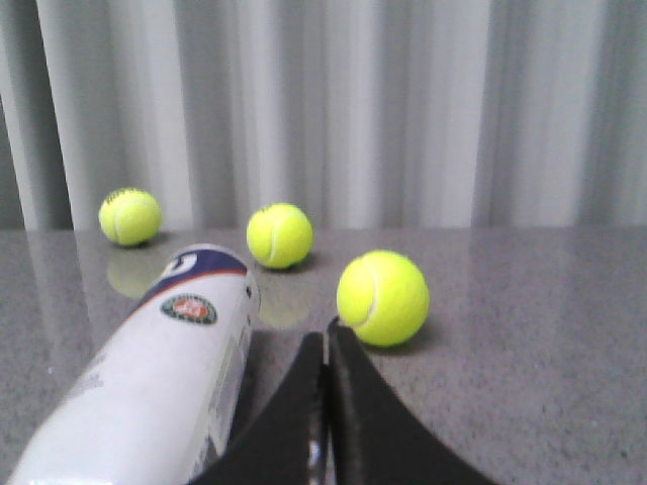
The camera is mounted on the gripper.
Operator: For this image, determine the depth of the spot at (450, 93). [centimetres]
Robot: about 63 centimetres
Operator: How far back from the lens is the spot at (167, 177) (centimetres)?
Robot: about 65 centimetres
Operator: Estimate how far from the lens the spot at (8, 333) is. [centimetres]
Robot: about 39 centimetres
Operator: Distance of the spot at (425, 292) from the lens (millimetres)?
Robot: about 347 millimetres
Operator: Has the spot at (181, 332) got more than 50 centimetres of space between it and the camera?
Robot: nope
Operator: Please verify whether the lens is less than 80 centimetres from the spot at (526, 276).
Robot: yep
